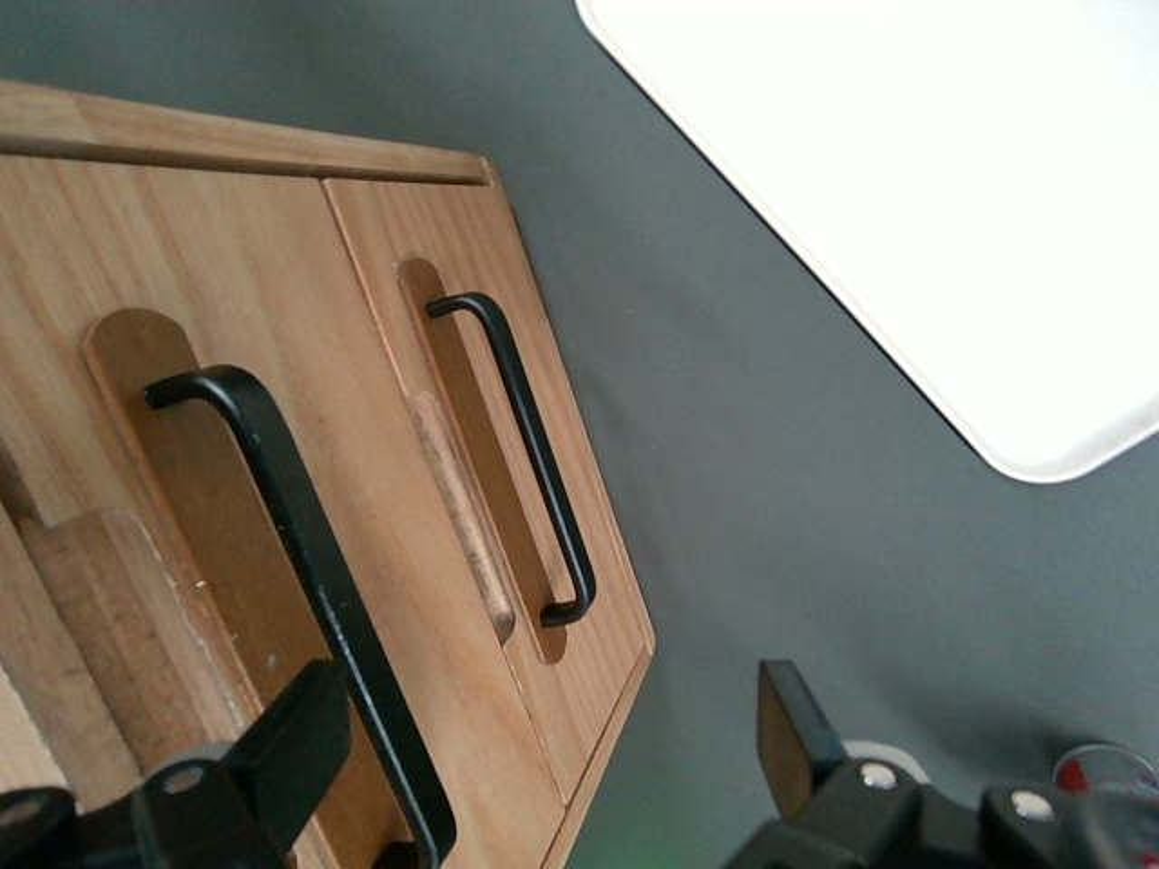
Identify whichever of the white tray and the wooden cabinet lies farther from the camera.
white tray
